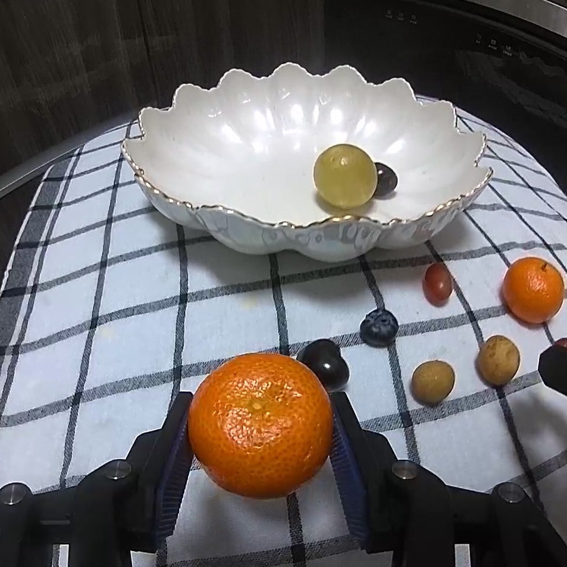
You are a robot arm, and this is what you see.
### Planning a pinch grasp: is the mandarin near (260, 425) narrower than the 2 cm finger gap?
no

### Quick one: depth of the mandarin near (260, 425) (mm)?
The camera is 91 mm from the mandarin near (260, 425).

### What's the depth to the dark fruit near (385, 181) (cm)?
Maybe 26.4 cm.

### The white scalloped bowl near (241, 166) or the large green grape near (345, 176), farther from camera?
The white scalloped bowl is further.

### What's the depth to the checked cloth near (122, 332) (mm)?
The camera is 215 mm from the checked cloth near (122, 332).

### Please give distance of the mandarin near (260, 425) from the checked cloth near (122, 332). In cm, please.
15.1 cm

